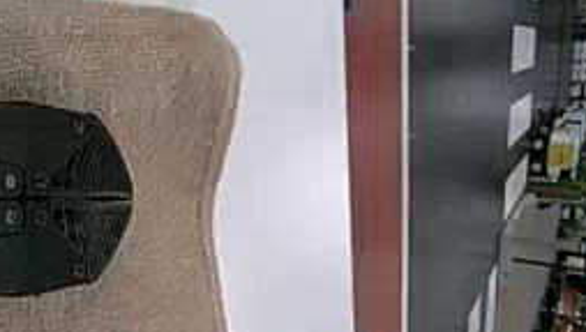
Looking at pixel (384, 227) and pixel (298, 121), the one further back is pixel (384, 227).
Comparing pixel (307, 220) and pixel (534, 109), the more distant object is pixel (534, 109).
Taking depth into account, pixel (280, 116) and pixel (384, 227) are 261 centimetres apart.
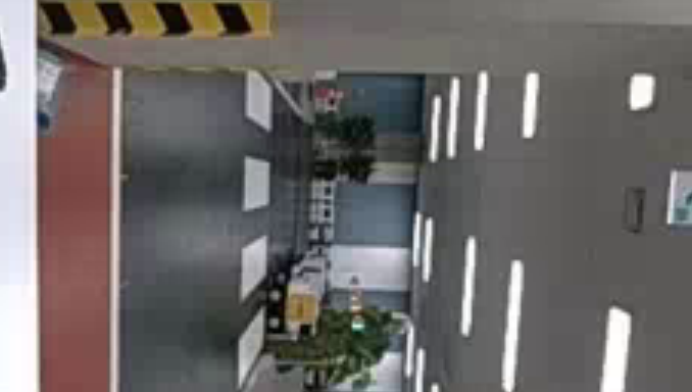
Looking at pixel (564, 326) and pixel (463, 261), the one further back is pixel (463, 261).
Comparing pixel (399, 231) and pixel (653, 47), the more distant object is pixel (399, 231).
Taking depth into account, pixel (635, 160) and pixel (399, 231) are 902 centimetres apart.
